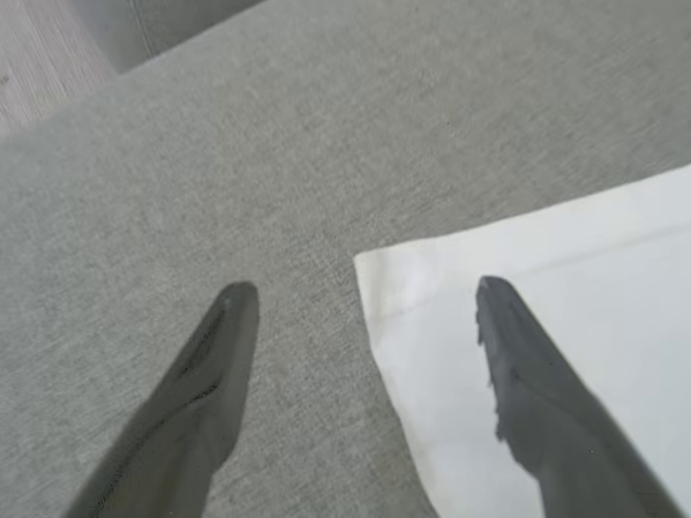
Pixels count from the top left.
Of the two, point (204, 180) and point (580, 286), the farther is point (204, 180).
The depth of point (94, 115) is 193mm.
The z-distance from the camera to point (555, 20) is 175mm.
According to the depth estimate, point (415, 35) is 182mm from the camera.
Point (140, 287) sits 157mm from the camera.
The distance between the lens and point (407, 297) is 145mm.
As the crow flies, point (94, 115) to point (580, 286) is 164mm.
